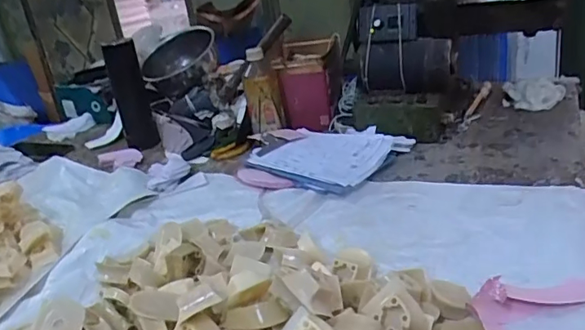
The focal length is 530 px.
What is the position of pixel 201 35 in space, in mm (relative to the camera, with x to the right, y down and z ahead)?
(-192, -274, 1116)

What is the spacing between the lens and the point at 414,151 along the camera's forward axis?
86.3cm

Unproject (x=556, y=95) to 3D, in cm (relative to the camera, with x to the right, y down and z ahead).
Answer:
(47.2, -12.5, 93.3)

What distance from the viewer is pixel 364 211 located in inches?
28.06

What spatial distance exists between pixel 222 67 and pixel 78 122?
0.41 m

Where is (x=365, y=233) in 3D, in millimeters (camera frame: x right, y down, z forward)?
(92, 85, 655)

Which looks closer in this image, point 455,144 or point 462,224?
point 462,224

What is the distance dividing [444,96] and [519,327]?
52.3 cm

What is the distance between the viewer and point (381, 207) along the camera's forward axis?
71.4 centimetres

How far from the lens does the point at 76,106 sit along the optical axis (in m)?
1.29

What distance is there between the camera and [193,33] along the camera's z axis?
112.0cm

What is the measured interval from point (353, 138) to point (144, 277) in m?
0.47

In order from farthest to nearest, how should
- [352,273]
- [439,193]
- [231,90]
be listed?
[231,90] → [439,193] → [352,273]

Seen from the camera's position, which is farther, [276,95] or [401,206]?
[276,95]

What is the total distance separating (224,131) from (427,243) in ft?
1.71

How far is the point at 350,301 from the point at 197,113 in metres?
0.69

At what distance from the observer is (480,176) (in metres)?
0.78

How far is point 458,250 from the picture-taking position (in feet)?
2.03

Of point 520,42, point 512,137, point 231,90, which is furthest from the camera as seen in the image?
point 520,42

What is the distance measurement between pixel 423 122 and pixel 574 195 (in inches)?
11.16

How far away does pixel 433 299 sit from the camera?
1.676ft

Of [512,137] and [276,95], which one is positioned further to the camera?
[276,95]

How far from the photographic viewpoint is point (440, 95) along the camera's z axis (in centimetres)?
91.0
